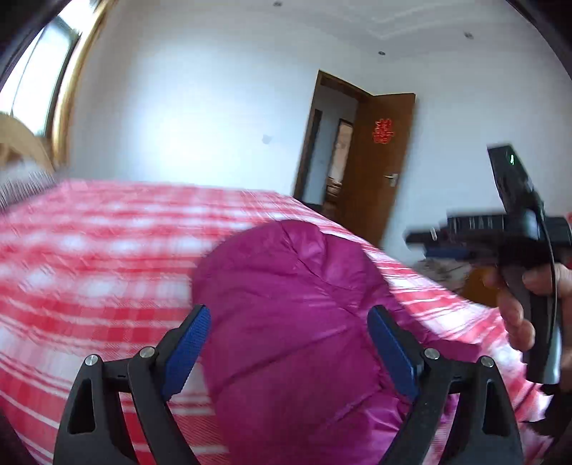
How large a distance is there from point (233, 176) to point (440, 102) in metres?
2.31

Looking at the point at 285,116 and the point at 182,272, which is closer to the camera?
the point at 182,272

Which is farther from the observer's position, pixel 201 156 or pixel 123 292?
pixel 201 156

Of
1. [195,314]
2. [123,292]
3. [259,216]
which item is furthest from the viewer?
[259,216]

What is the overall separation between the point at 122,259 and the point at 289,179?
82.81 inches

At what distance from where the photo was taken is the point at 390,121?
2.06 m

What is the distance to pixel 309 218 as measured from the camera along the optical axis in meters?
0.92

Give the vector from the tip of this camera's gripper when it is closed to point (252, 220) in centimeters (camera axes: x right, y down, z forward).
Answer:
(-12.3, -10.9, 62.6)

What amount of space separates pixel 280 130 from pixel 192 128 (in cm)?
88.2

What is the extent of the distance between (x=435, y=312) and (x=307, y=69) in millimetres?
2558

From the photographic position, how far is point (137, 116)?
53.98 inches

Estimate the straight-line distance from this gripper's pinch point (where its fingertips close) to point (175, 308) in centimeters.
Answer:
23.3

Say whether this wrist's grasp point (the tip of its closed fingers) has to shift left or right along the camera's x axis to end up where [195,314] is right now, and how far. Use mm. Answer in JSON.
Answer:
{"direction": "left", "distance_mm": 46}

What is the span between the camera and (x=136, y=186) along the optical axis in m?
0.90

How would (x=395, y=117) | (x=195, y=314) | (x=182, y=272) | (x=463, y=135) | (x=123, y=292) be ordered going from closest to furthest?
1. (x=195, y=314)
2. (x=123, y=292)
3. (x=182, y=272)
4. (x=463, y=135)
5. (x=395, y=117)

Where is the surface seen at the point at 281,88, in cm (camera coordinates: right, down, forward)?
(-7.7, -157.5, 188.0)

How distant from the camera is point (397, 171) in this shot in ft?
6.78

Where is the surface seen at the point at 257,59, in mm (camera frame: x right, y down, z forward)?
(-307, -1821, 1639)

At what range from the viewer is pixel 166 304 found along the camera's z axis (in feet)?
0.93

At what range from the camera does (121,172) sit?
147.9cm

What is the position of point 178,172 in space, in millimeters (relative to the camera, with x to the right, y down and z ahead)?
(-993, -621, 1758)

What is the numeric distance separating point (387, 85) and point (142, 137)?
2796mm

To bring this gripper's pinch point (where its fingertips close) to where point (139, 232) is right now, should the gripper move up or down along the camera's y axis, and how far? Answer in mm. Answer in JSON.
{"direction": "up", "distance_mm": 59}

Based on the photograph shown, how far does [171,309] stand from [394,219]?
2.34 metres

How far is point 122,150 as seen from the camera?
55.71 inches

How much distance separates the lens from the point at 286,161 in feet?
7.25

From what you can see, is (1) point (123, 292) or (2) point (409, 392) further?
(1) point (123, 292)
